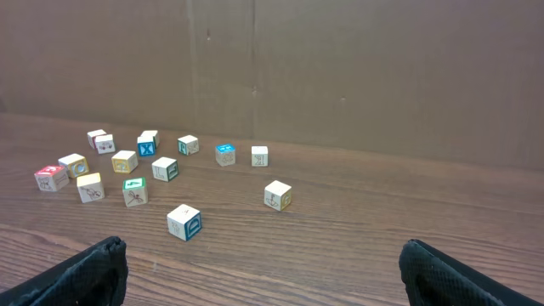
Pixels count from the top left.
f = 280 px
If a robot wrongly reported which side of the white cube near (89, 182) the block near (184, 220) is on, what did it report, left or right?
Options: left | right
Answer:
left
If a scanner moves across this frame left to right, which of the block near (184, 220) or the white cube near (89, 182) gets scanned earlier?
Options: the white cube | the block
Answer:
the white cube
